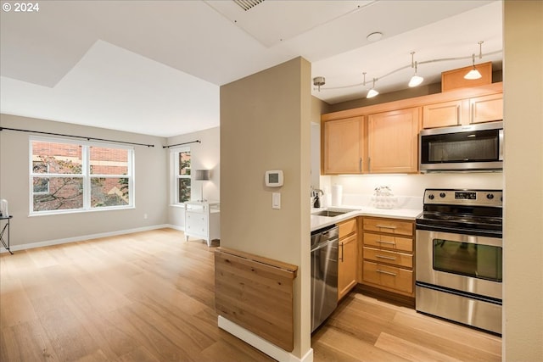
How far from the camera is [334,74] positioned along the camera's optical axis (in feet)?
8.71

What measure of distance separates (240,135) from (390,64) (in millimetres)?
1751

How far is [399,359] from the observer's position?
5.85ft

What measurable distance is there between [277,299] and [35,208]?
578 cm

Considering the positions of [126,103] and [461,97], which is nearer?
[461,97]

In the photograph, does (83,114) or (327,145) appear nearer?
(327,145)

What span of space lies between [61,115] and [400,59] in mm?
5724

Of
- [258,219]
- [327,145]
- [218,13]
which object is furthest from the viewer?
[327,145]

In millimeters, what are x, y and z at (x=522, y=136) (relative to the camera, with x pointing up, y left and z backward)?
(192, -1093, -1021)

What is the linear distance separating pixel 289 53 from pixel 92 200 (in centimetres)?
598

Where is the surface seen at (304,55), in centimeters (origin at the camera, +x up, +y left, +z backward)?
(90, -23, -167)

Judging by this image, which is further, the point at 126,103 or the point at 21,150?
the point at 21,150

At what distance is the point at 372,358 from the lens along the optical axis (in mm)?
1795

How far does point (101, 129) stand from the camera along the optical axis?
5.52 meters

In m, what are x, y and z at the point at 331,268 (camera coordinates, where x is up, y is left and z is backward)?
(-0.83, -0.57, -2.22)

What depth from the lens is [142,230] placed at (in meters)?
6.26

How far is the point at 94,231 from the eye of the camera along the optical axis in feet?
18.0

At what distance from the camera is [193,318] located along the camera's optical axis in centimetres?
234

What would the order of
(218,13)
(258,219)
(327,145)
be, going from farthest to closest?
1. (327,145)
2. (258,219)
3. (218,13)

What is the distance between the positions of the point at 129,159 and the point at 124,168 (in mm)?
254

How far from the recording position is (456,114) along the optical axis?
2518 millimetres

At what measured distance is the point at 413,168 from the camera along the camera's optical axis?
9.10ft

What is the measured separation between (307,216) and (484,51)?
2.32 metres
